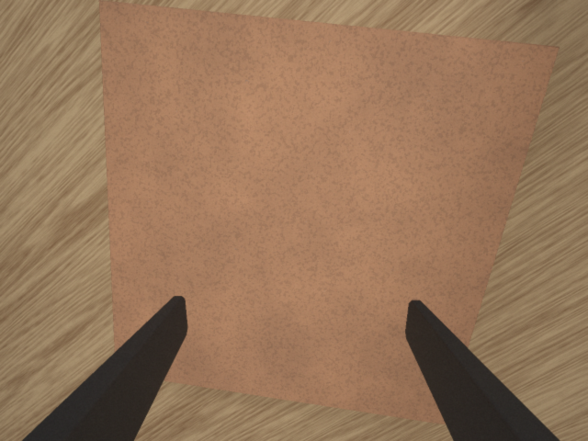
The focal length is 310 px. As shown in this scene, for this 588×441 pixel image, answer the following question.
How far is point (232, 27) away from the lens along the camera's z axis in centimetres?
16.4

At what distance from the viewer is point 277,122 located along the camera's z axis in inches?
6.86

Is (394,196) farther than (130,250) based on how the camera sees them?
No

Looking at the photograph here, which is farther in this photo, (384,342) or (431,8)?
(384,342)

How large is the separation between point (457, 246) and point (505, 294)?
0.07 meters

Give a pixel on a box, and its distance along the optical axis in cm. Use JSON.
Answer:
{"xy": [308, 193], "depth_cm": 18.3}

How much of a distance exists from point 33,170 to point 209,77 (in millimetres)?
149

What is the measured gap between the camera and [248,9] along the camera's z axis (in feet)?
0.60

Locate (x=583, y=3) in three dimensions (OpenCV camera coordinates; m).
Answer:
(0.157, -0.118, 0.169)

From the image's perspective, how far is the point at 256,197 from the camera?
7.33 inches

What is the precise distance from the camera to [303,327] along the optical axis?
20.6cm

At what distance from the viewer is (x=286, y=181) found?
18.2 cm

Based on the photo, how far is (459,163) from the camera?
0.17 metres

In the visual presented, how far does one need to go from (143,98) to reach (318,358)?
0.641 ft

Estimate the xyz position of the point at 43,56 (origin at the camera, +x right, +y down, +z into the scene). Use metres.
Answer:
(-0.159, -0.104, 0.197)

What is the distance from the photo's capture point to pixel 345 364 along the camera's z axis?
8.30 inches

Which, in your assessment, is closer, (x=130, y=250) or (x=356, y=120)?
(x=356, y=120)

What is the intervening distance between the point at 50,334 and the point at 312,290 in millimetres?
221
